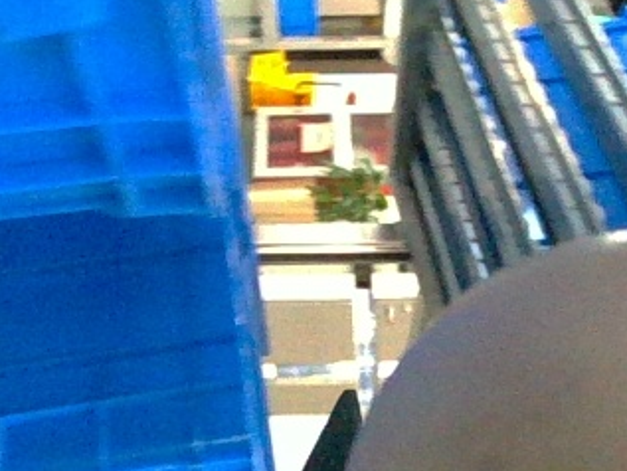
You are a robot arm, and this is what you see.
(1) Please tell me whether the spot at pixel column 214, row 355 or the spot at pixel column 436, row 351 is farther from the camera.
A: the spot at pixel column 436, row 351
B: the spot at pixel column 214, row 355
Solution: B
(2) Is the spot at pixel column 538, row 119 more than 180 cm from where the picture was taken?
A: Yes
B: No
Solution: B
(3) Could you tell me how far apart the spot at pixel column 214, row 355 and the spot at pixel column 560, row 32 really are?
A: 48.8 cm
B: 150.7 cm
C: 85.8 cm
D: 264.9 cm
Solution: A
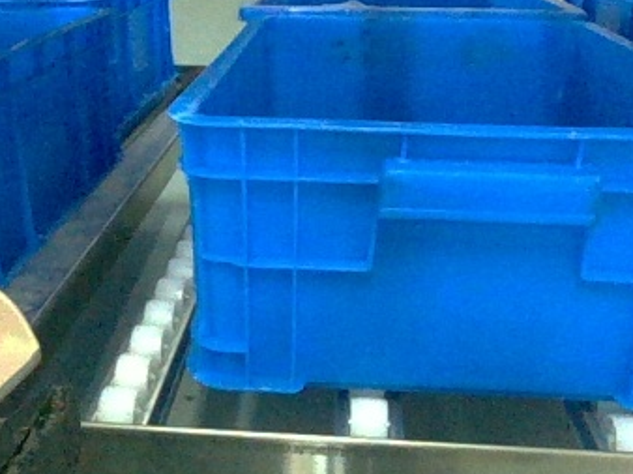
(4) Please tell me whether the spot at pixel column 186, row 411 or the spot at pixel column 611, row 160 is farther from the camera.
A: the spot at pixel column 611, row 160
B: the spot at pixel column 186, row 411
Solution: B
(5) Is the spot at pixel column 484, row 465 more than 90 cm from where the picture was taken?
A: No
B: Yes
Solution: A
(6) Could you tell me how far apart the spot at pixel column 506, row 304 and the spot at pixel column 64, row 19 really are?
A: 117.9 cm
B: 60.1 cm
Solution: B
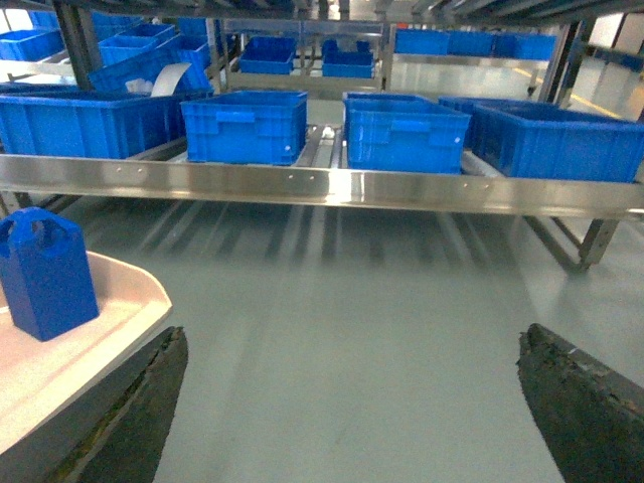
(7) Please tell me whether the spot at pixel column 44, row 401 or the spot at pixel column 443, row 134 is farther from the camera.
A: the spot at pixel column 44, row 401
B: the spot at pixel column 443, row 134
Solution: B
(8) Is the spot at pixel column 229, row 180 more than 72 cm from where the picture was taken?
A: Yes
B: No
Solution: A
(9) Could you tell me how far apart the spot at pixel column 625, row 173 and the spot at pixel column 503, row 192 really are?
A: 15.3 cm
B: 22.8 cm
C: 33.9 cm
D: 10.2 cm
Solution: C
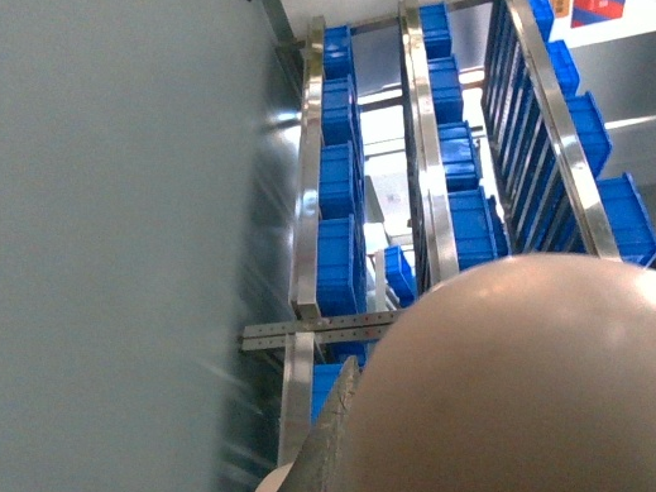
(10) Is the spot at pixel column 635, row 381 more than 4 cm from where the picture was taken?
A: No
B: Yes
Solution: B
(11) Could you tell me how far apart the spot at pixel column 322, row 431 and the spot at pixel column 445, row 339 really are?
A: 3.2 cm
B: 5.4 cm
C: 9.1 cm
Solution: A
